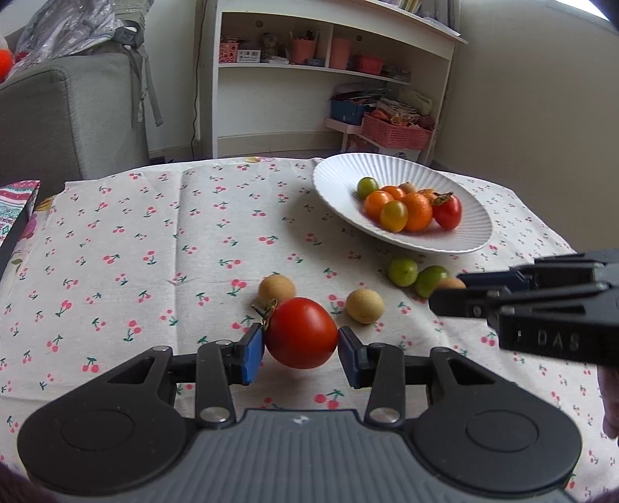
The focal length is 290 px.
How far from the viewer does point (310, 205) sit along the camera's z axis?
31.6cm

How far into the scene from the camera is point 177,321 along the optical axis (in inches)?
7.36

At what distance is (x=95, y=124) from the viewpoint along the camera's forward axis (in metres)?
0.335

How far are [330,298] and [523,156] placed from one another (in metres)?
1.150

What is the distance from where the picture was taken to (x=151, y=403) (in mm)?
59

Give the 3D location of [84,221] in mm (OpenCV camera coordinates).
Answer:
(-248, -50, 259)

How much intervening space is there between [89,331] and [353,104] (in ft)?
4.287

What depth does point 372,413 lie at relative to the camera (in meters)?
0.061

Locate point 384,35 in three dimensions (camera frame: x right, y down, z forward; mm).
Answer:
(296, -806, 744)

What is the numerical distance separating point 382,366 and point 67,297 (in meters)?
0.241

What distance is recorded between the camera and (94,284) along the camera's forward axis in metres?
0.198

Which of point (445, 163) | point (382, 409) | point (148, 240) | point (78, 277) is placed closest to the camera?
point (382, 409)

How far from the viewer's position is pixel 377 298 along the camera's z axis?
199 millimetres

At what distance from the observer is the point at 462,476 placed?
0.119 feet

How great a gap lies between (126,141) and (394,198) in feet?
2.039

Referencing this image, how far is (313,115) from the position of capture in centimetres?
129.6

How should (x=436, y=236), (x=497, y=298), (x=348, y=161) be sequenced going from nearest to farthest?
1. (x=497, y=298)
2. (x=436, y=236)
3. (x=348, y=161)

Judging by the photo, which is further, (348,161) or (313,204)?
(348,161)

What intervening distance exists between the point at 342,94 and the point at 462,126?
58.5 cm

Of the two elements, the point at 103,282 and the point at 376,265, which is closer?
the point at 103,282

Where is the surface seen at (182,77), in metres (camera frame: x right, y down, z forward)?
(-0.467, -0.740, 0.896)

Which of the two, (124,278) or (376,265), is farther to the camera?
(376,265)

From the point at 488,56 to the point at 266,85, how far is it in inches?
39.52
